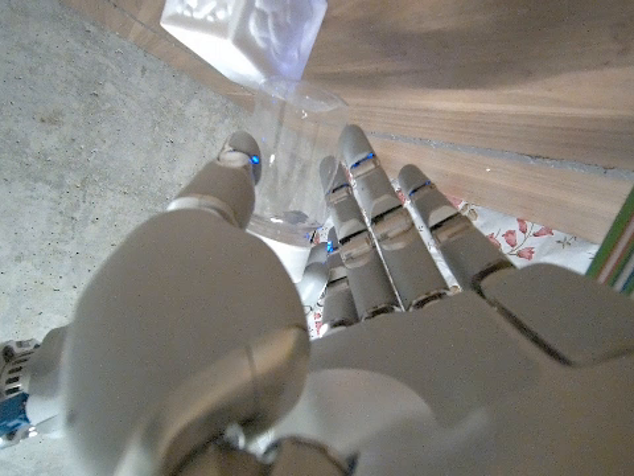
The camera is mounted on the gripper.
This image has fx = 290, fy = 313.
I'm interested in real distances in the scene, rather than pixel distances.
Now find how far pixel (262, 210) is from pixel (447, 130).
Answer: 20.6 centimeters
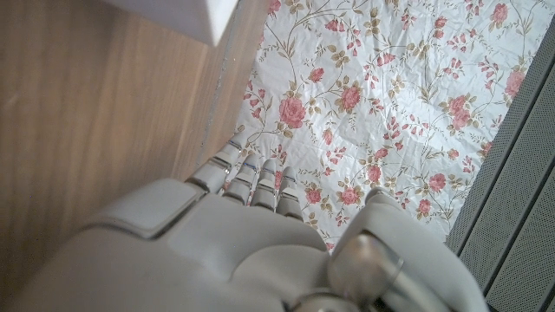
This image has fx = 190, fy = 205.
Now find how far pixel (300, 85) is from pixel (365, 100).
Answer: 20.0 centimeters
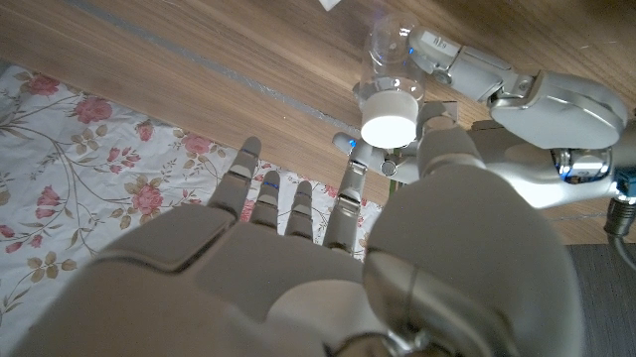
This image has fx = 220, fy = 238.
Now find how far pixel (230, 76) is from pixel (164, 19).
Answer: 9.0 centimeters
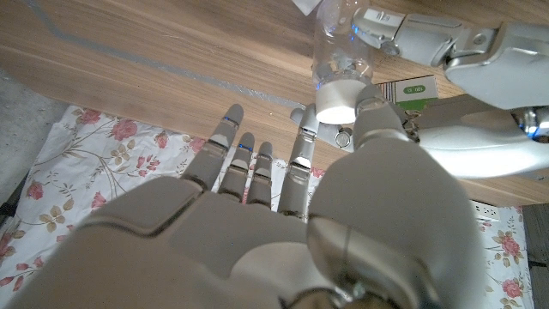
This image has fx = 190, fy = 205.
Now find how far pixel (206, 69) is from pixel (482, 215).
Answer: 87.5 centimeters
